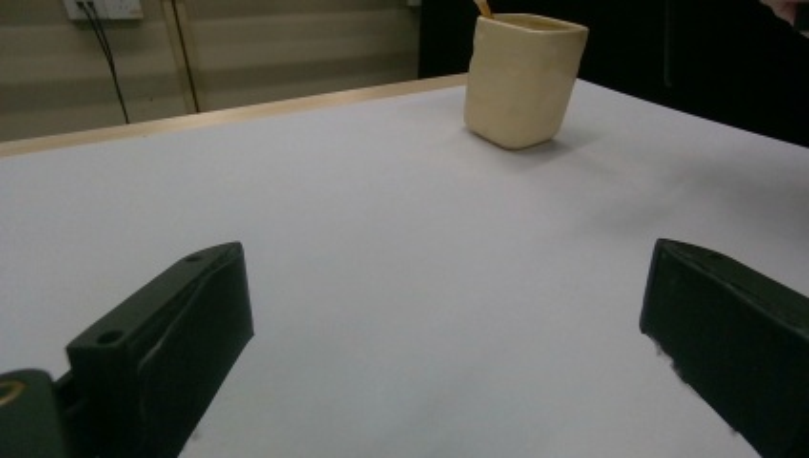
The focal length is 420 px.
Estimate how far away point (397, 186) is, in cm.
33.9
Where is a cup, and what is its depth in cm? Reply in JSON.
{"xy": [529, 46], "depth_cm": 34.9}
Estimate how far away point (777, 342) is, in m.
0.063
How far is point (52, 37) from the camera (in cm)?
109.5
